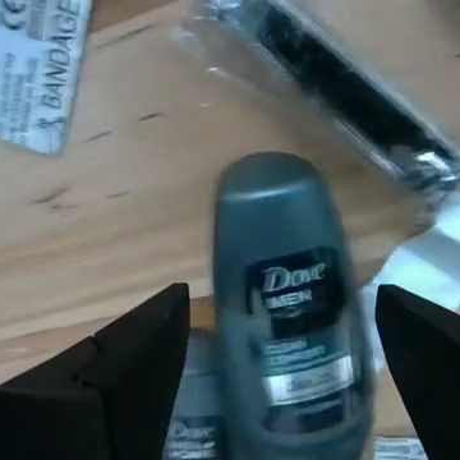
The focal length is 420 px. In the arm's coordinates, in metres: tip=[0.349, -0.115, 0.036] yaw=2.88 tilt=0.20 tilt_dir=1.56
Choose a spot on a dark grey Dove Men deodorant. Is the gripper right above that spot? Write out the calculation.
Dark grey Dove Men deodorant: pixel (281, 308)
Spot straight below the gripper: (281, 305)
Error right in the image ≈ 0.000 m
Error up in the image ≈ 0.001 m
Image right, in the arm's axes = (cos(yaw), sin(yaw)) = (cos(2.88), sin(2.88)) = (-0.966, 0.259)
Image up, in the arm's axes = (-sin(yaw), cos(yaw)) = (-0.259, -0.966)
Move = error right × image right + error up × image up = 0.000 × (-0.966, 0.259) + 0.001 × (-0.259, -0.966) = (0.000, -0.001) m
New position = tip + move = (0.349, -0.115) + (0.000, -0.001) = (0.349, -0.116) m
Distance to move = √(0.000² + (-0.001)²) = 0.001 m
Lined up (within 0.02 m)? 0.001 < 0.02, so yes
